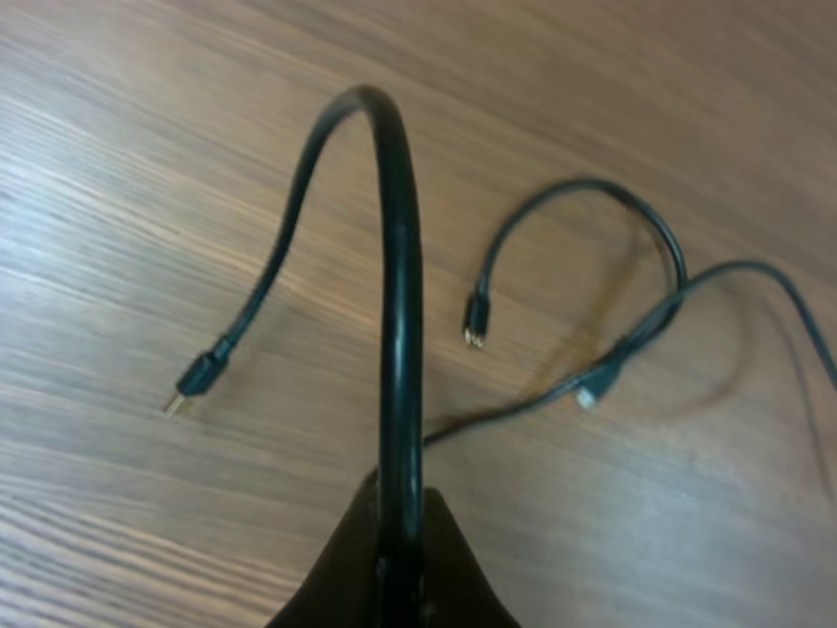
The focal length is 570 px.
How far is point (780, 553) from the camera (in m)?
0.362
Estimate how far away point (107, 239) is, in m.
0.254
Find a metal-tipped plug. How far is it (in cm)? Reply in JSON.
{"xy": [475, 325], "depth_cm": 30.3}
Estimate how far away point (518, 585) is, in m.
0.307
